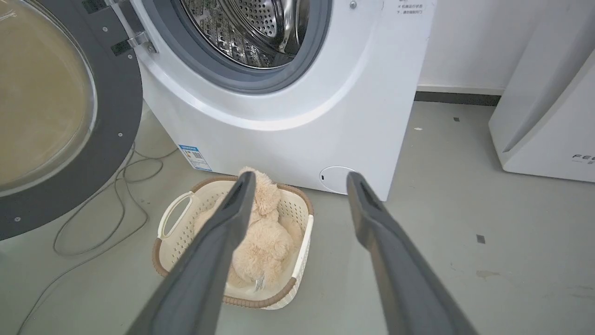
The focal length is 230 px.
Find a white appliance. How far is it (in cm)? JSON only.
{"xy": [543, 93], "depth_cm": 47.0}
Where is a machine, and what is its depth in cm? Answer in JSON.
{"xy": [288, 116], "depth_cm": 48.6}
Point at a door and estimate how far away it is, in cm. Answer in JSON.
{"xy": [126, 93], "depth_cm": 45.3}
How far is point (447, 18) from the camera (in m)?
0.662
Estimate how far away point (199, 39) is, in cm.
49.4
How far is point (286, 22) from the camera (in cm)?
70.9
